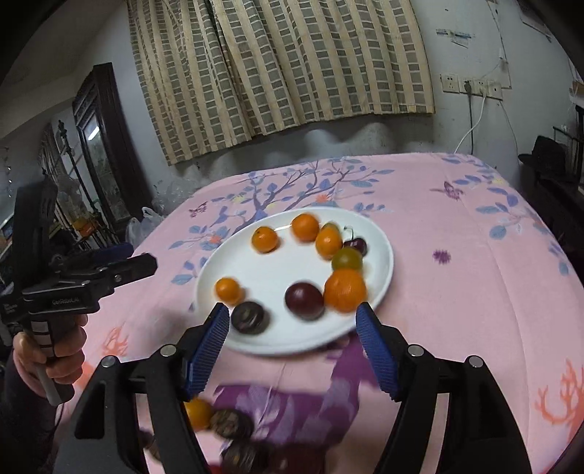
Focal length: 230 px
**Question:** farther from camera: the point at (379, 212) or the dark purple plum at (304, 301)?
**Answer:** point at (379, 212)

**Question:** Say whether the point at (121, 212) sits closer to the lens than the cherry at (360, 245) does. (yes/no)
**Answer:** no

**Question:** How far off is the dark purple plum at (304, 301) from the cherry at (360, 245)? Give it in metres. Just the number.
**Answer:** 0.109

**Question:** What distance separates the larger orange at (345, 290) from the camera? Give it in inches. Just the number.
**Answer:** 8.2

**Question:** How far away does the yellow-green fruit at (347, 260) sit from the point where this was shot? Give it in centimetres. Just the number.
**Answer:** 24.2

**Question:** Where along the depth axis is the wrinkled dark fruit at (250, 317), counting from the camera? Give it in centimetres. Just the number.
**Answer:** 22.4

